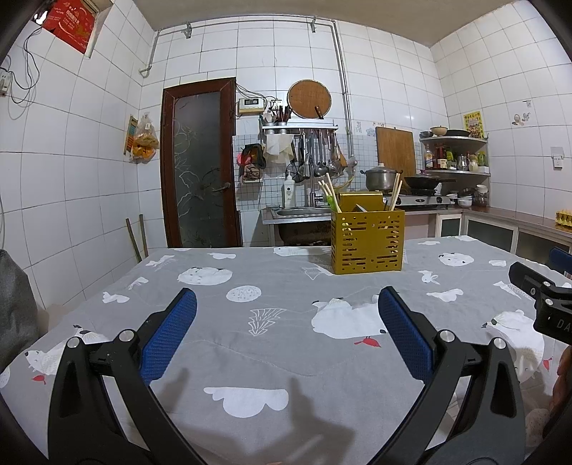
Of point 397,146 and point 274,345, the one farther from the camera is point 397,146.
Seen from the camera, point 299,152 lies at a depth of 1.60 meters.
Of point 156,223 and point 111,187, the shallower in depth is point 111,187.
Looking through the camera, point 147,186 is about 1.56 meters away.
From point 299,152 to point 397,146 it is 0.93 meters.
